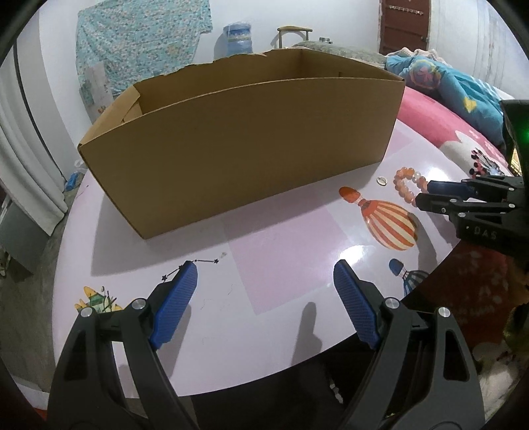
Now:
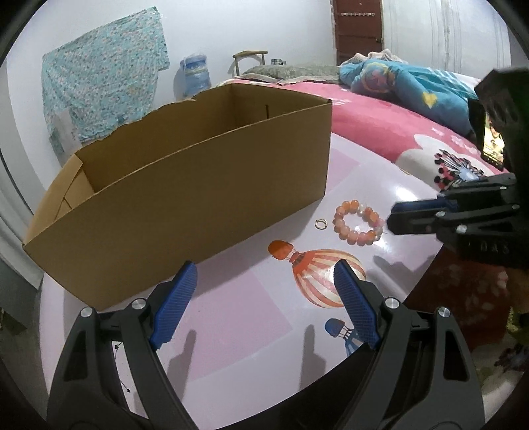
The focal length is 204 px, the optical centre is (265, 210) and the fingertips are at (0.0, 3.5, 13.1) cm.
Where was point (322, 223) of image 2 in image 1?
[383, 181]
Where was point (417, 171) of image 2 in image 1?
[456, 160]
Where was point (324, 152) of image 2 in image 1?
[391, 121]
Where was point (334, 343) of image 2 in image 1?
[395, 281]
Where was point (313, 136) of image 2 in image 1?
[384, 104]
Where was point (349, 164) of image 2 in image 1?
[403, 139]
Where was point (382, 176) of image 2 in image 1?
[431, 155]
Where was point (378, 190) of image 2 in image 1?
[427, 166]
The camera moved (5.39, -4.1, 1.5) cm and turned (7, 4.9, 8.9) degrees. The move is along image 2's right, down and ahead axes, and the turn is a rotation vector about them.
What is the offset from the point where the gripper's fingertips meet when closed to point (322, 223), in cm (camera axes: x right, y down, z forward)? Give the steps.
Match in image 1: (383, 181)
Lens distortion: too large to triangulate
Depth by eye ≈ 20.7 cm
Right of the camera = (x − centre x) × depth ÷ focal length = (322 − 265) × 20.7 ÷ 204 = 5.8 cm
Down from the camera = (y − centre y) × depth ÷ focal length = (223 − 210) × 20.7 ÷ 204 = 1.3 cm
Offset = (right, down, depth) − fingertips = (5.8, 1.3, 20.7) − (0.0, 3.5, 13.1) = (5.8, -2.2, 7.6) cm
Between the fingers? no
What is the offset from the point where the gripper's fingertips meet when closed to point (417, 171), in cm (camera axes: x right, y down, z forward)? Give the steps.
Match in image 1: (456, 160)
Lens distortion: too large to triangulate
Depth by eye ≈ 23.0 cm
Right of the camera ≈ 21.8 cm
Down from the camera ≈ -5.6 cm
Offset = (right, down, depth) − fingertips = (21.8, -5.6, 23.0) − (0.0, 3.5, 13.1) = (21.8, -9.1, 9.9) cm
Between the fingers? no
